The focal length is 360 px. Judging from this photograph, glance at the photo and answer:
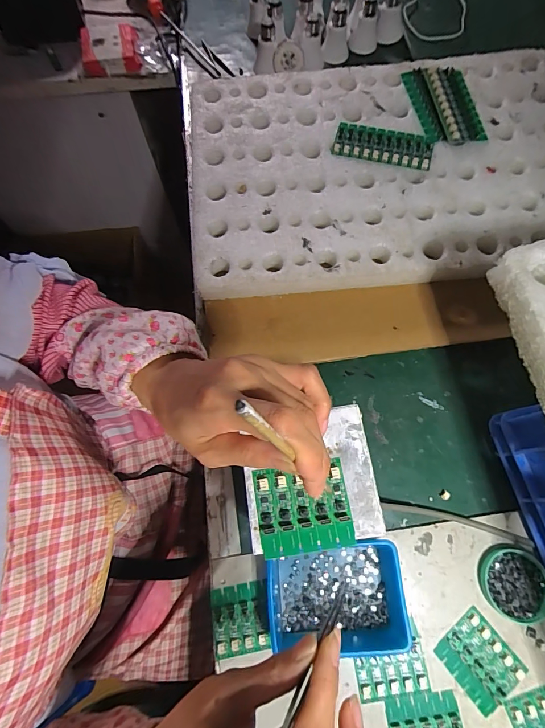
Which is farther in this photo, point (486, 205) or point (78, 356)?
point (486, 205)

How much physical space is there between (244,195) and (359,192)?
16.1 cm

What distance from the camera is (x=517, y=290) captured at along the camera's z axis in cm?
31.5

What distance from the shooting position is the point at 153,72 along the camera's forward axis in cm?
63.9

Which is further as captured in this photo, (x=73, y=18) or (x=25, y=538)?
(x=73, y=18)

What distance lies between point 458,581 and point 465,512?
7.1 centimetres

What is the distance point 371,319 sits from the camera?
18.45 inches

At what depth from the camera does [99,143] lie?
78.4 centimetres

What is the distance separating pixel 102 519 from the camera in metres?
0.281

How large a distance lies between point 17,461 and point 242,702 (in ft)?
0.635

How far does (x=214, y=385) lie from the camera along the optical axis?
0.190 m

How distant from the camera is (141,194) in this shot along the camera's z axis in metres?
0.939

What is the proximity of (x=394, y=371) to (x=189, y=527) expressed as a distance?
1.266 ft

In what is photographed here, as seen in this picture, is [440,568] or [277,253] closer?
[440,568]

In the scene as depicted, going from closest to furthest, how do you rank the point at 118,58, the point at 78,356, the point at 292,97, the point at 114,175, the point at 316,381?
1. the point at 316,381
2. the point at 78,356
3. the point at 292,97
4. the point at 118,58
5. the point at 114,175

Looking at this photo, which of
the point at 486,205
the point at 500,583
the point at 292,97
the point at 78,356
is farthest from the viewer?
the point at 292,97

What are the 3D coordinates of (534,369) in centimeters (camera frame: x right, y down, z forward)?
(22.5, 0.5, 30.6)

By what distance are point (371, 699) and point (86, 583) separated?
0.299 meters

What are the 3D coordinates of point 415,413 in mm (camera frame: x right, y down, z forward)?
(179, 63, 447)

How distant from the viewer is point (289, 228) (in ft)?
1.573

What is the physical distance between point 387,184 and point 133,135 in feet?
1.934

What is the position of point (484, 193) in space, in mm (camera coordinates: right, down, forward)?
(294, -236, 493)

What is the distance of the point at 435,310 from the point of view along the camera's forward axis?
0.477 m
